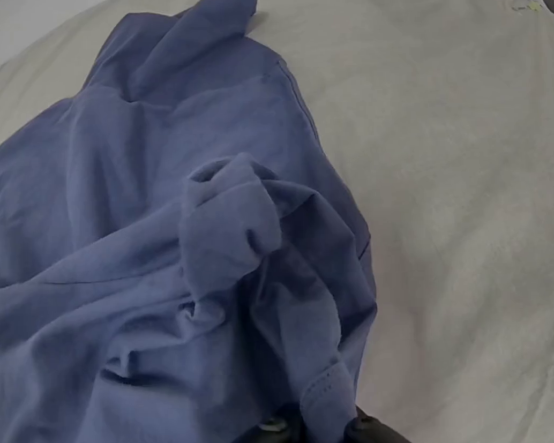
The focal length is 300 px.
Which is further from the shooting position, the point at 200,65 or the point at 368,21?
the point at 368,21

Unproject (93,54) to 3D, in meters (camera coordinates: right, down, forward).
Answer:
(-0.241, -0.222, 0.319)

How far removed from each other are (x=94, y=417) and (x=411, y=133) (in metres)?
0.238

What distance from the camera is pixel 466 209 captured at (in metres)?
0.137

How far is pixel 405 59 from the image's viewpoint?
0.667ft

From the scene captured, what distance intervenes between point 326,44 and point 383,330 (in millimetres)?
222

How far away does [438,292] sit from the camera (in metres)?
0.120

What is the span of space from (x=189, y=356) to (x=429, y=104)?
0.660 ft

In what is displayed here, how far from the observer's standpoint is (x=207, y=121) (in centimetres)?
18.9

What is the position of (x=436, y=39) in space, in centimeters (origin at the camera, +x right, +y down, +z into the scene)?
(13.1, -16.9, 21.8)

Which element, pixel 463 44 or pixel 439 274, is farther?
pixel 463 44

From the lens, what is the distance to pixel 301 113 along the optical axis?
7.02 inches

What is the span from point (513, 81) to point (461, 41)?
0.065m

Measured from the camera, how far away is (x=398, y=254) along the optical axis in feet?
0.432

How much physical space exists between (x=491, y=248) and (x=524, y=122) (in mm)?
114

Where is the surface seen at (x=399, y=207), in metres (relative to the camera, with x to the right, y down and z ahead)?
(0.060, -0.008, 0.143)

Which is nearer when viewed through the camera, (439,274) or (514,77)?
(439,274)

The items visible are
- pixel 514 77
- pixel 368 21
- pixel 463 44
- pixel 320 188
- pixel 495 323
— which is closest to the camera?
pixel 495 323

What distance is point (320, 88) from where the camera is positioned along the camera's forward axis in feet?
0.638

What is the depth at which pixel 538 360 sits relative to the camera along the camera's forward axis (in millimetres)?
94

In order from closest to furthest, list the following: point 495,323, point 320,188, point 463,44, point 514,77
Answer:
1. point 495,323
2. point 320,188
3. point 514,77
4. point 463,44

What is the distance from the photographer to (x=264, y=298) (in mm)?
125

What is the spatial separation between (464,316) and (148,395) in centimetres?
14.9
